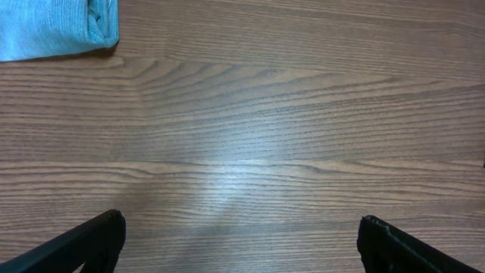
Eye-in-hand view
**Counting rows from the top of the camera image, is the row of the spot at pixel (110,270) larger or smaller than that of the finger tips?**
Larger.

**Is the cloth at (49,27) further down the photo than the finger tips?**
Nope.

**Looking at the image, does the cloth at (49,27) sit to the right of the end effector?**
Nope.

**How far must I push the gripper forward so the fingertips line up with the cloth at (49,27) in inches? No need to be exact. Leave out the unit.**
7

